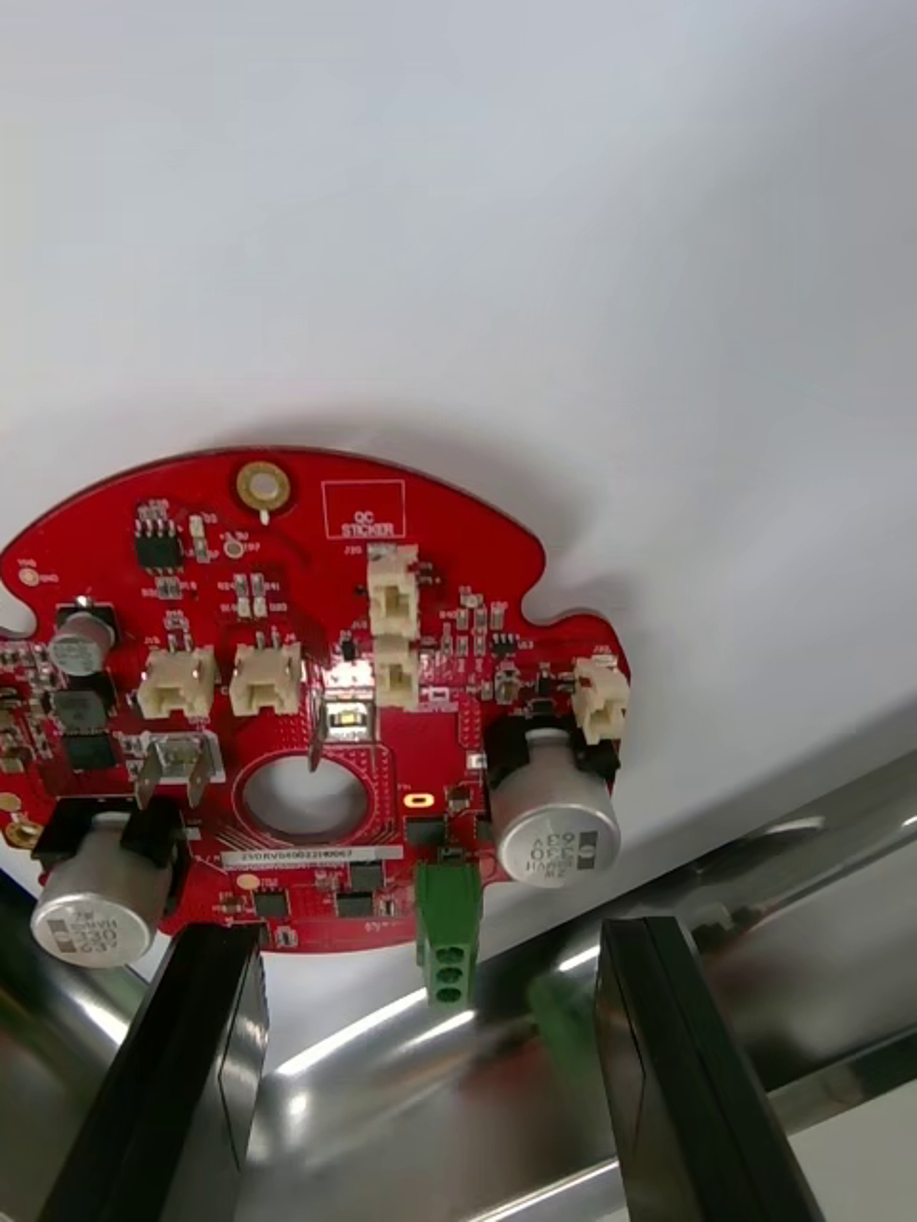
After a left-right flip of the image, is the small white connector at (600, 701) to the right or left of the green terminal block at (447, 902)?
left
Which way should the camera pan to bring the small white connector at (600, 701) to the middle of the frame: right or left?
right
